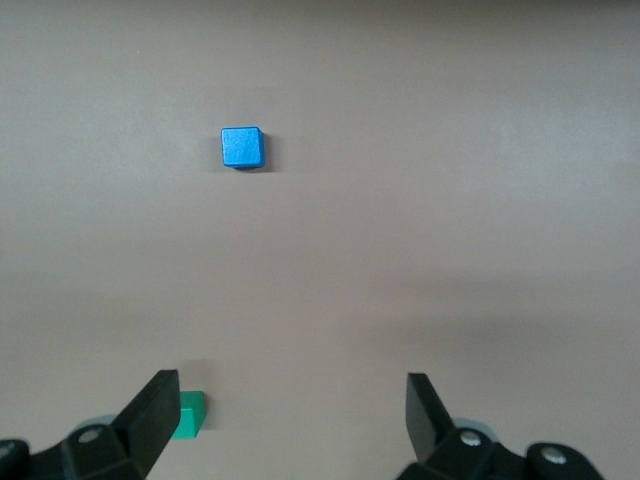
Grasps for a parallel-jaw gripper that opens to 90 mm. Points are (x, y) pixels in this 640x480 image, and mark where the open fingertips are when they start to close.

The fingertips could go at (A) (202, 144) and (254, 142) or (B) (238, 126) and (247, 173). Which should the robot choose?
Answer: B

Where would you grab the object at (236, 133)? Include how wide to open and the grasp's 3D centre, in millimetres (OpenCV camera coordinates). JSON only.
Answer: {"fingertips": [[220, 151], [271, 147]], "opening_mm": 72, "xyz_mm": [-107, -129, 540]}

